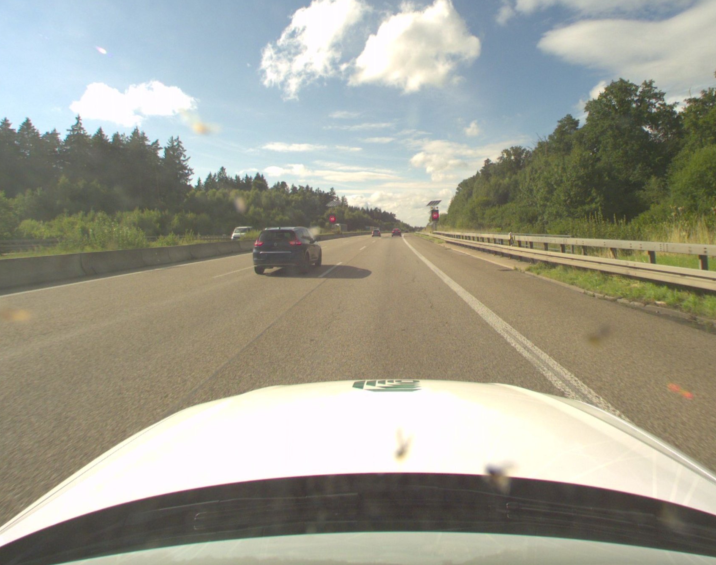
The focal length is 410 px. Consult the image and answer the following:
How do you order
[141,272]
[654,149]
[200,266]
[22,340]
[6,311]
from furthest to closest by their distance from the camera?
[654,149], [200,266], [141,272], [6,311], [22,340]

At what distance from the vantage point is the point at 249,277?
43.7ft

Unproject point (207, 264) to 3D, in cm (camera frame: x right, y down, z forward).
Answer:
(-703, -92, 1976)

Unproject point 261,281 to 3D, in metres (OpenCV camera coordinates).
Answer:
(-2.88, -0.07, 12.61)

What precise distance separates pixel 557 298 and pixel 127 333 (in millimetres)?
8045

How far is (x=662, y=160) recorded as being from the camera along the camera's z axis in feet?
212

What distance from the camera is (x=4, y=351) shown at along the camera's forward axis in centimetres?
591

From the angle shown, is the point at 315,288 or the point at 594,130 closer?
the point at 315,288

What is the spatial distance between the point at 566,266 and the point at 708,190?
151 feet

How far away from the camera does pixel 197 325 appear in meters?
6.95

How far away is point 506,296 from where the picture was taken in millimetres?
9115

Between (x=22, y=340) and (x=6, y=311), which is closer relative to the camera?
(x=22, y=340)

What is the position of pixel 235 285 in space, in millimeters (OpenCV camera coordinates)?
(-3391, 45, 11741)

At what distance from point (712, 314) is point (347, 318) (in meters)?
5.88

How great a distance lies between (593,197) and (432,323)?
53.3 m

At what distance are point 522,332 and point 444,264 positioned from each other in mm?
11480

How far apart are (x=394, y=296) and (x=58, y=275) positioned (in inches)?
448

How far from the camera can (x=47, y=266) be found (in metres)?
13.6

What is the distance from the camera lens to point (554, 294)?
9210mm

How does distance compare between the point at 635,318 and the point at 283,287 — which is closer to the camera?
the point at 635,318

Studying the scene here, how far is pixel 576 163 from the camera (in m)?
52.0

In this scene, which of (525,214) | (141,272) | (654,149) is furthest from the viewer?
(654,149)

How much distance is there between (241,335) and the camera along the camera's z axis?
20.4ft
